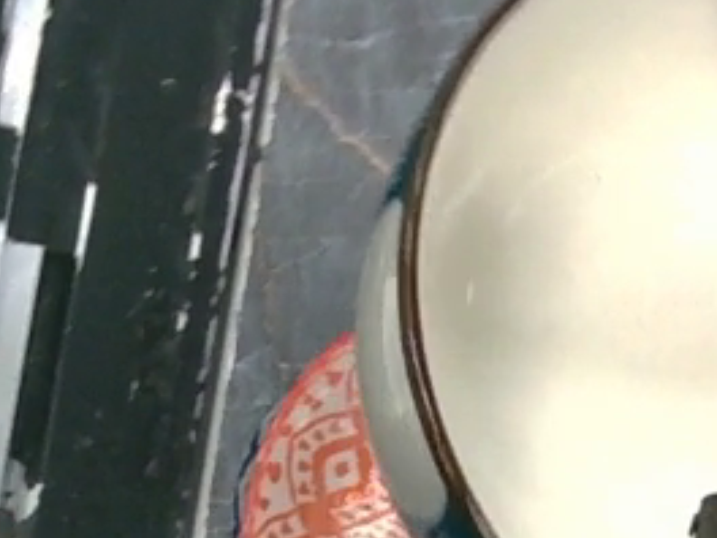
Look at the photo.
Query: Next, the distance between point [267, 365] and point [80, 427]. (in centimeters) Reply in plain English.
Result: In the real scene, point [267, 365] and point [80, 427] are separated by 5.4 centimeters, point to point.
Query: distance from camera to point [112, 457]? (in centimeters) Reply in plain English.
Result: The camera sees point [112, 457] at a depth of 29.8 centimeters.
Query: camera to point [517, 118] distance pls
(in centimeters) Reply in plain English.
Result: The depth at point [517, 118] is 17.3 centimeters.
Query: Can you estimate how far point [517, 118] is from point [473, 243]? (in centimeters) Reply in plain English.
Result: Point [473, 243] and point [517, 118] are 2.0 centimeters apart.
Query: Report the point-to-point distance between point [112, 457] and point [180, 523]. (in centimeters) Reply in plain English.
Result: The direct distance between point [112, 457] and point [180, 523] works out to 2.6 centimeters.
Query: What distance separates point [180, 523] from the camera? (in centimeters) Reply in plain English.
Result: Point [180, 523] lies at roughly 30.6 centimeters from the camera.
